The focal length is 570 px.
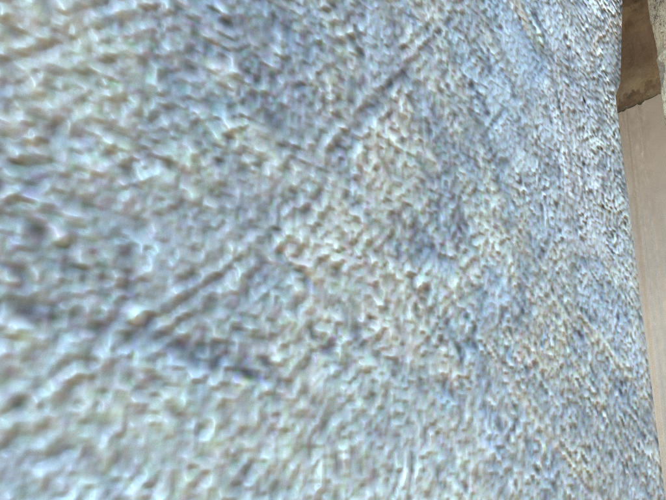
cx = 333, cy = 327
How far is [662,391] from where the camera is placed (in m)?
10.8

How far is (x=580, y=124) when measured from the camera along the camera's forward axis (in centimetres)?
53

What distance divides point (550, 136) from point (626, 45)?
14869 millimetres

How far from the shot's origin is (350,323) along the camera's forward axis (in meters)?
0.30

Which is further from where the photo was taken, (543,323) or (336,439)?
(543,323)

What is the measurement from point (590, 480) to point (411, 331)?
213 millimetres

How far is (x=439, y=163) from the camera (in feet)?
1.25

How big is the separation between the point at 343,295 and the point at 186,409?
108 mm

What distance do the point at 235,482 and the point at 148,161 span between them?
14 centimetres

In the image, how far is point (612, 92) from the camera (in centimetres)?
60

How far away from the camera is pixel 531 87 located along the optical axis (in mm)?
485

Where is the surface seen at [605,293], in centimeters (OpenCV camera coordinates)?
(24, -3, 51)

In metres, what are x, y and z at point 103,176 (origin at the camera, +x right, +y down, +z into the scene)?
(-0.09, -0.06, 0.23)

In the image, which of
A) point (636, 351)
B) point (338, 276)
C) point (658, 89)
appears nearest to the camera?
point (338, 276)

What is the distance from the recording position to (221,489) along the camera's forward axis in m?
0.24

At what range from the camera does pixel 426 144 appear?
38 cm

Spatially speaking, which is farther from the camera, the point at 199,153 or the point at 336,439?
the point at 336,439

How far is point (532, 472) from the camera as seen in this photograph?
0.39 m

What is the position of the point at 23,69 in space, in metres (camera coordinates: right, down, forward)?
(-0.12, -0.10, 0.22)

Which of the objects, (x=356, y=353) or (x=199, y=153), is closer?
(x=199, y=153)

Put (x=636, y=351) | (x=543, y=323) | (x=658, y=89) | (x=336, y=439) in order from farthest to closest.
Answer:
(x=658, y=89) → (x=636, y=351) → (x=543, y=323) → (x=336, y=439)

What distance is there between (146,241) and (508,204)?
0.29 m

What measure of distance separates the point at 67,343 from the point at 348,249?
0.15m
